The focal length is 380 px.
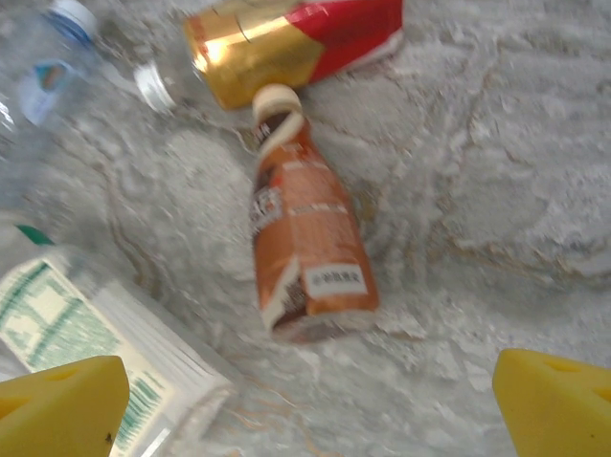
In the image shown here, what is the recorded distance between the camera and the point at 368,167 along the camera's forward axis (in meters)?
0.252

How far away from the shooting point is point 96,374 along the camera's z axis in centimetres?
8.3

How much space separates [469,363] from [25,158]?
35.9 cm

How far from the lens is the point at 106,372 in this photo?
8.7 centimetres

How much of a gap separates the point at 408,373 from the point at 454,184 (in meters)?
0.120

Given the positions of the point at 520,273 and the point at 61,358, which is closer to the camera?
the point at 61,358

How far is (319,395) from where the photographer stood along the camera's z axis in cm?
20.9

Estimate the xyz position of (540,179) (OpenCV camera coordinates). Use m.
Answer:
(0.146, -0.031, 0.230)

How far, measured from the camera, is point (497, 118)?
0.815ft

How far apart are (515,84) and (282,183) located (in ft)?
0.603

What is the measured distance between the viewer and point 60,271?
192 millimetres

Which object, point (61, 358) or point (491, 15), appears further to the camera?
point (491, 15)

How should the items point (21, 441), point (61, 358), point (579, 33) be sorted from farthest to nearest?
point (579, 33)
point (61, 358)
point (21, 441)

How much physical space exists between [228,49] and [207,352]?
7.04 inches

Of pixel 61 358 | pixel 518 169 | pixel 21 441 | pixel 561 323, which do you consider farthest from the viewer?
pixel 518 169

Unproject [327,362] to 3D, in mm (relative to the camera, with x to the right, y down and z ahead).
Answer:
(12, 77, 214)

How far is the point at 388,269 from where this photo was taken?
22.7 centimetres

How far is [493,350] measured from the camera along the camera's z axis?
20.3cm

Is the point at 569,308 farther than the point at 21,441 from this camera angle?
Yes

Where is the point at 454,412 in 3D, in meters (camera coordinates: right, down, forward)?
(0.079, 0.098, 0.196)

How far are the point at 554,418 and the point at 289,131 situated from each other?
19.0 cm

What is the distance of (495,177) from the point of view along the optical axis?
0.235 m

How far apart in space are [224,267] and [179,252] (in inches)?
1.36
